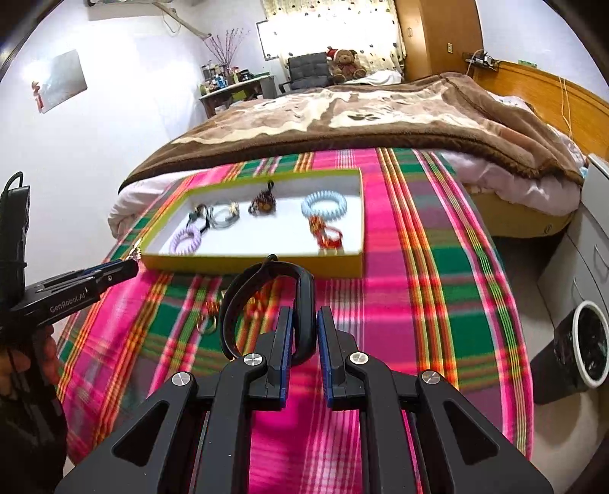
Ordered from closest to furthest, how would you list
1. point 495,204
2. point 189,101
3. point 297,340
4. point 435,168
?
point 297,340
point 435,168
point 495,204
point 189,101

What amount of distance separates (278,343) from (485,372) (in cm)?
15.3

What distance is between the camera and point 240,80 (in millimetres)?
1992

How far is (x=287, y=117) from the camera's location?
89.9 cm

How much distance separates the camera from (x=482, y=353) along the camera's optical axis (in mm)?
126

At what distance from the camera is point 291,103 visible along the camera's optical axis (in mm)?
1183

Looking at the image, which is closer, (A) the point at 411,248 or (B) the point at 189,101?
(A) the point at 411,248

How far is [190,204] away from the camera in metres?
0.354

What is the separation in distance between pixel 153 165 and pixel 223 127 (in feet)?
1.249

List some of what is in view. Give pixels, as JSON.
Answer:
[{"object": "black bin", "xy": [582, 342]}, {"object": "black band", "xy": [267, 300]}, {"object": "tray", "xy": [251, 262]}]

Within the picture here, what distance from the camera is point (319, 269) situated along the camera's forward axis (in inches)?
7.78

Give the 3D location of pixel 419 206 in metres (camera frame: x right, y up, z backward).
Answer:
(0.138, 0.058, -0.250)

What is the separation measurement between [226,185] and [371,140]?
344mm

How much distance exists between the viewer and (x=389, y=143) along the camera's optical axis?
1.507 ft

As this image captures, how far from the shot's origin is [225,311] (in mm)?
129

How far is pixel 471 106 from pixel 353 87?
89.8cm

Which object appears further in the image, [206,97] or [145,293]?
[206,97]

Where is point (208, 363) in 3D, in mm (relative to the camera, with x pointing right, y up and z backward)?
(-78, -89, -169)
